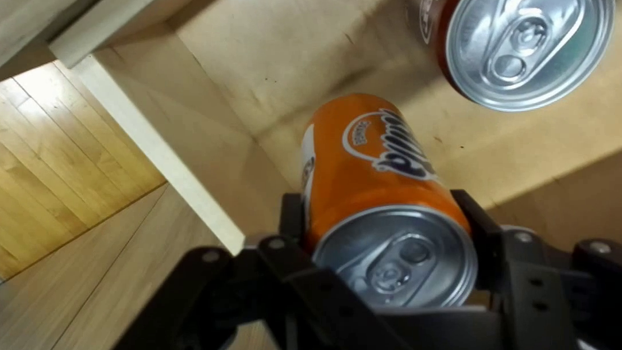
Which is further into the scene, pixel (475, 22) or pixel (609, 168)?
Pixel (609, 168).
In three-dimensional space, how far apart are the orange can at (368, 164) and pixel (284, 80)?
14.0 centimeters.
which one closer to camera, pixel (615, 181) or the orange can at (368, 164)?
The orange can at (368, 164).
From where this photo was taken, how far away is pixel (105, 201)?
121.1 centimeters.
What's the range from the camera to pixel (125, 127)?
18.7 centimeters.
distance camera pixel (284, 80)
26.7 centimeters.
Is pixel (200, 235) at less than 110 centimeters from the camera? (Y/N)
Y.
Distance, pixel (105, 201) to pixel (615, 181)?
122.9 centimeters.
